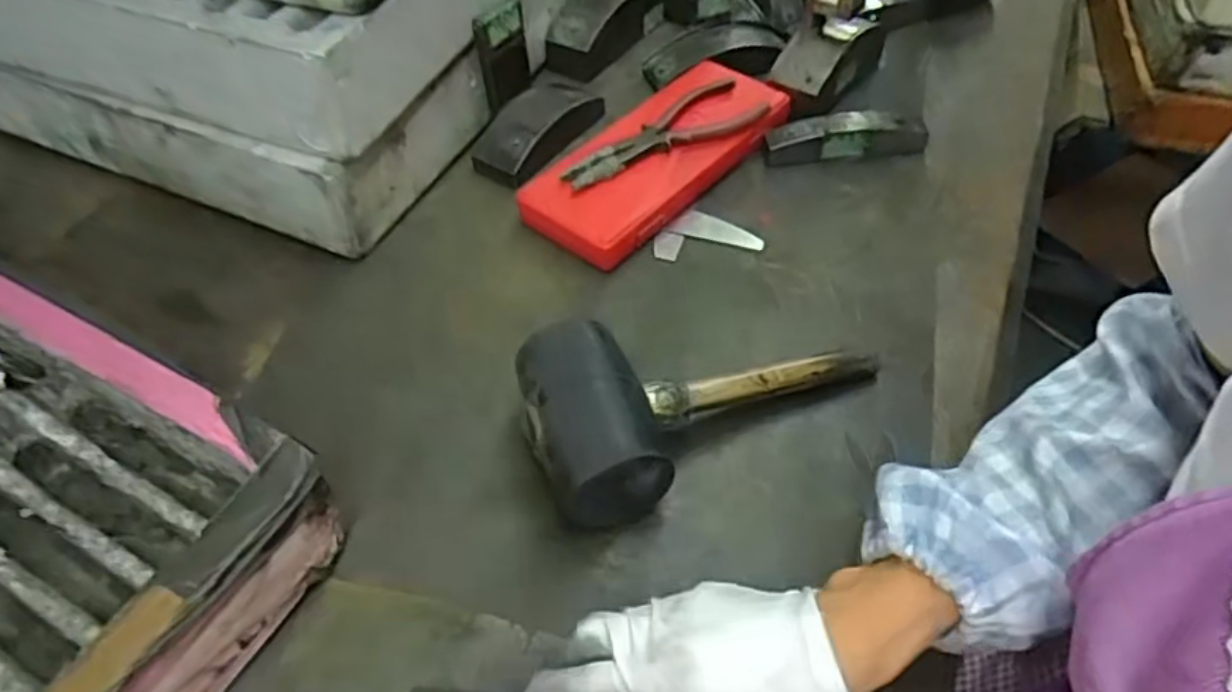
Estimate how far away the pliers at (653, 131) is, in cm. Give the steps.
Opposite edges: (560, 180), (766, 103)
Real size across the view ~ 18.2 cm
Size in pixels = sqrt((766 - 560)**2 + (180 - 103)**2) = 220 px
Focal length ~ 810 px
Depth = focal length * real size / size in pixels = 810 * 18.2 / 220 = 67.0 cm
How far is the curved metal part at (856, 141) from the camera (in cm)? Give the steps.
Opposite edges: (764, 143), (925, 128)
Real size across the view ~ 13.9 cm
Size in pixels = sqrt((925 - 764)**2 + (143 - 128)**2) = 162 px
Depth = focal length * real size / size in pixels = 810 * 13.9 / 162 = 69.5 cm
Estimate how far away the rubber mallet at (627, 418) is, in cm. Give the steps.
Opposite edges: (538, 330), (874, 376)
Real size across the view ~ 20.7 cm
Size in pixels = sqrt((874 - 538)**2 + (376 - 330)**2) = 339 px
Depth = focal length * real size / size in pixels = 810 * 20.7 / 339 = 49.5 cm
